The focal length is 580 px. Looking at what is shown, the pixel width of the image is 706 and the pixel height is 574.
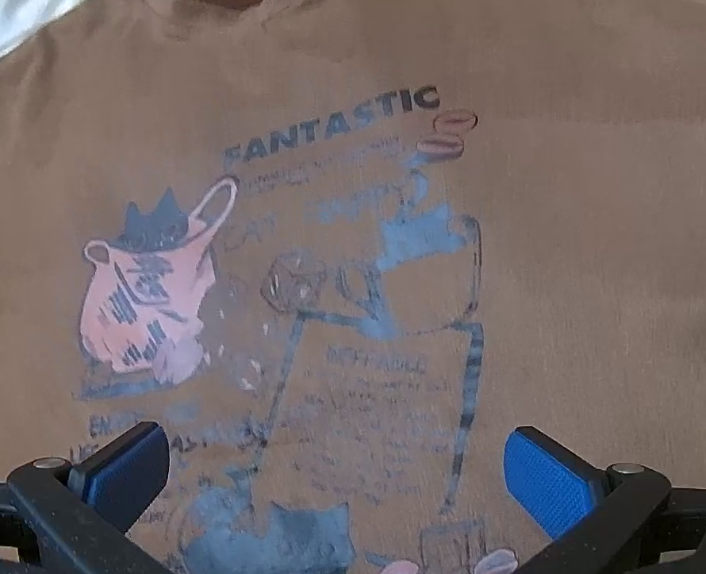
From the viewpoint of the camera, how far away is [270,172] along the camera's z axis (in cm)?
29.8

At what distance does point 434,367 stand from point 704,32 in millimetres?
233

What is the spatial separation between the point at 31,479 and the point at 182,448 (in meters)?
0.18

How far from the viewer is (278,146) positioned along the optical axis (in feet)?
0.99

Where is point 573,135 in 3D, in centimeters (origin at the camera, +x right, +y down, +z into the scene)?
(10.5, -7.2, 25.8)

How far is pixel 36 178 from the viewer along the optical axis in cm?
34.9

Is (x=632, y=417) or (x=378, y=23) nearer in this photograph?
(x=632, y=417)

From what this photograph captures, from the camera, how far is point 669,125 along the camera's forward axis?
244mm

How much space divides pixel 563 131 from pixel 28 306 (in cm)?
31.4

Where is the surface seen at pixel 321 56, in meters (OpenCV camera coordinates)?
(-0.017, -0.131, 0.314)

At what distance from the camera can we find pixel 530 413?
22.3 cm

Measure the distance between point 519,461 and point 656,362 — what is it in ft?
0.41

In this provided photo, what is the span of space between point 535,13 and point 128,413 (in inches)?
11.92

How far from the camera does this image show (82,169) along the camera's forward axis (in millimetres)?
340

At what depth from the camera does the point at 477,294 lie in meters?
0.25

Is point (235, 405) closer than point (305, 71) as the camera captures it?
Yes

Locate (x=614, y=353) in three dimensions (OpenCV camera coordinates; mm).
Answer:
(107, 27, 221)

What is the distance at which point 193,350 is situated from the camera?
0.902ft

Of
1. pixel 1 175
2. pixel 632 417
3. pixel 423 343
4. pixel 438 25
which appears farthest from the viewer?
pixel 1 175

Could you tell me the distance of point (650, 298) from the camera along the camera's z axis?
22.3 cm

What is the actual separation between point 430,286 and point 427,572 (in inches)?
4.75

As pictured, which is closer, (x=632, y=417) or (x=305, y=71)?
(x=632, y=417)

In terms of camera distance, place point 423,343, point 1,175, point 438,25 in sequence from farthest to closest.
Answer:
point 1,175 → point 438,25 → point 423,343
